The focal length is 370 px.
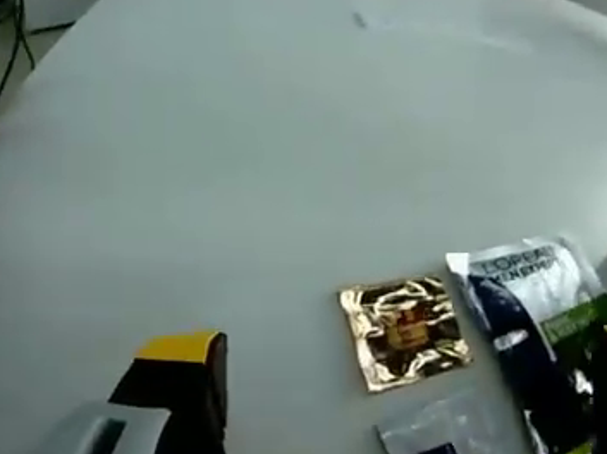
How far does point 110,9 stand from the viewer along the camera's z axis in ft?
1.504

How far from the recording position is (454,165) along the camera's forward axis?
27.9 cm

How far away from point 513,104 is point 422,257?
25.8cm

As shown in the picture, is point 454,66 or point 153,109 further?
point 454,66

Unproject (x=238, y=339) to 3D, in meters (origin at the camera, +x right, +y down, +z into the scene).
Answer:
(-0.038, 0.062, 0.193)

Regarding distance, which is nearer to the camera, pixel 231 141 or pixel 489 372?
pixel 489 372

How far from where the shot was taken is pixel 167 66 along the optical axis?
0.350m

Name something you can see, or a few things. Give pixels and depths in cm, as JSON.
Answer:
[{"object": "dark-and-green pouch", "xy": [540, 334], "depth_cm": 18.5}, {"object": "white table", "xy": [226, 136], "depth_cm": 28.8}, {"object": "gold sachet", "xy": [404, 332], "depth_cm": 19.6}]

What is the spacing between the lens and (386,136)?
0.297 m

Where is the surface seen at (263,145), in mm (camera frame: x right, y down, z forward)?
(-33, -63, 283)

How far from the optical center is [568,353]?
17.5 cm

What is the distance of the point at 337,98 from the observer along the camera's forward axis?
1.070 ft

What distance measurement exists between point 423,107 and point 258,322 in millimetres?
256

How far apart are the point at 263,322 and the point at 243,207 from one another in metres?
0.083

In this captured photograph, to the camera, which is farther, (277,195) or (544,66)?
(544,66)

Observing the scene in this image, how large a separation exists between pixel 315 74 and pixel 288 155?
0.126m

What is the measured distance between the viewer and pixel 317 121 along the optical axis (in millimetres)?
305

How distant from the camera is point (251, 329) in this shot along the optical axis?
0.197 metres
